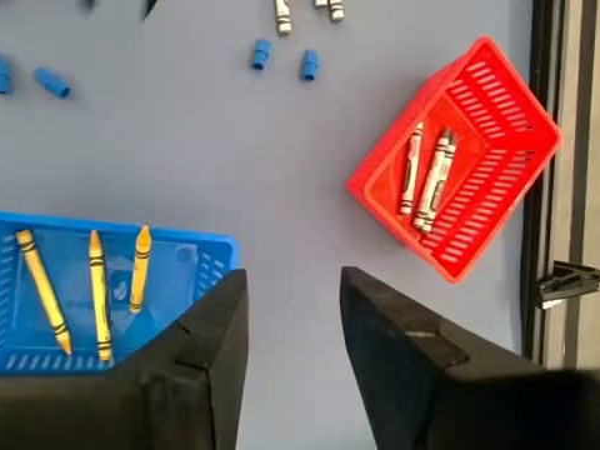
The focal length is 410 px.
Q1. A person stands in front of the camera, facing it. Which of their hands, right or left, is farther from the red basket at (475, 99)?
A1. right

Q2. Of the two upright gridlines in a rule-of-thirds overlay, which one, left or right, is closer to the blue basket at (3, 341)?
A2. left

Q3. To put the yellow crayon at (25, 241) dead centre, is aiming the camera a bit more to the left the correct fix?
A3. yes

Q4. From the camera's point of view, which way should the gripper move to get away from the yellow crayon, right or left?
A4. right

